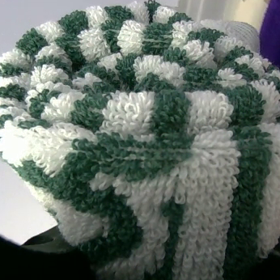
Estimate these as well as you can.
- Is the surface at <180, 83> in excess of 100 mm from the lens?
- no
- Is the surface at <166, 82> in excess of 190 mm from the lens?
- no
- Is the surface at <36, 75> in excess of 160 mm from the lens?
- no
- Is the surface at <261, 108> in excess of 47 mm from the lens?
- yes
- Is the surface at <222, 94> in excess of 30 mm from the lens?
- yes
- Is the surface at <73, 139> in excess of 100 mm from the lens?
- no
